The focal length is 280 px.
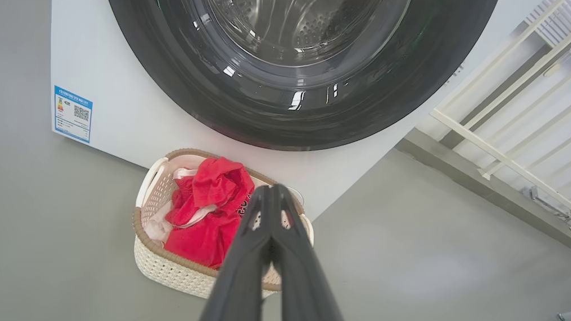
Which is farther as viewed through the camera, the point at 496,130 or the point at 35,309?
the point at 496,130

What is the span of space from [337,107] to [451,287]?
33.61 inches

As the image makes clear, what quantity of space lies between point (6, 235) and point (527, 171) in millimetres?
2248

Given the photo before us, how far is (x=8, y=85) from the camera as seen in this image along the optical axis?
576 mm

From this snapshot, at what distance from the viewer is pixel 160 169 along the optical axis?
1.559ft

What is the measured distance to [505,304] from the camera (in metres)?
1.028

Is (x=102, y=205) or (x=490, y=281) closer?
(x=102, y=205)

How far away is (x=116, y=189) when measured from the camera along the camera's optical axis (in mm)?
549

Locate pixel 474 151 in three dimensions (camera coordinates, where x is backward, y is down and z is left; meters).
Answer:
(-1.702, -0.056, -1.151)

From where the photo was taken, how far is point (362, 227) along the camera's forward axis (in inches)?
35.46

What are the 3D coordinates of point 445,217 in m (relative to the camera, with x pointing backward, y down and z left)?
(-1.276, 0.266, -0.739)

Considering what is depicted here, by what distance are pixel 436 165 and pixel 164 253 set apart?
1595 millimetres

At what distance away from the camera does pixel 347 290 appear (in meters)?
0.684

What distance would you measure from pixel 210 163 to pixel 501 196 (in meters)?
1.785

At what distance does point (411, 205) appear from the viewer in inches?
46.52

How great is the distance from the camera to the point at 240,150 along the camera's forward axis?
0.549 metres

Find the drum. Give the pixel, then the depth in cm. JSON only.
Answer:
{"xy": [315, 36], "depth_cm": 43.5}

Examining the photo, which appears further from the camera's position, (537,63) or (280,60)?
(537,63)
